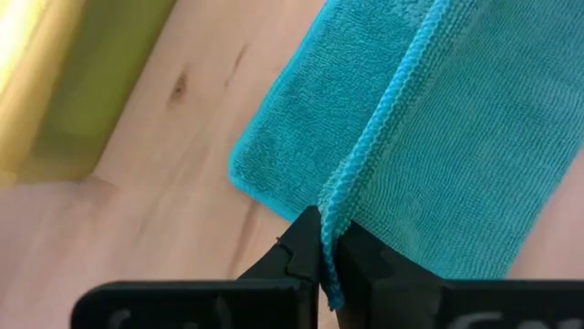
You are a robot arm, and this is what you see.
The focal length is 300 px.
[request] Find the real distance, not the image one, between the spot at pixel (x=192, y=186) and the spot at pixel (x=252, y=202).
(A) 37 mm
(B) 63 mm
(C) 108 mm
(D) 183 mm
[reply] A
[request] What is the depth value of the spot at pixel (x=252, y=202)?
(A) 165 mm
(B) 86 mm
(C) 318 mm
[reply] A
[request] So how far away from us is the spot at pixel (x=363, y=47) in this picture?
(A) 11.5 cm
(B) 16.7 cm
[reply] B
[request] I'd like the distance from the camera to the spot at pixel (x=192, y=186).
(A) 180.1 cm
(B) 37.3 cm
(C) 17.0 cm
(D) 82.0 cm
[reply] C
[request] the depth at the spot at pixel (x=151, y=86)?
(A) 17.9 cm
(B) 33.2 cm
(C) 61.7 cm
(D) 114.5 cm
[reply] A
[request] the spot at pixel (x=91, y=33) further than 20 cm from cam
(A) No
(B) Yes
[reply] A
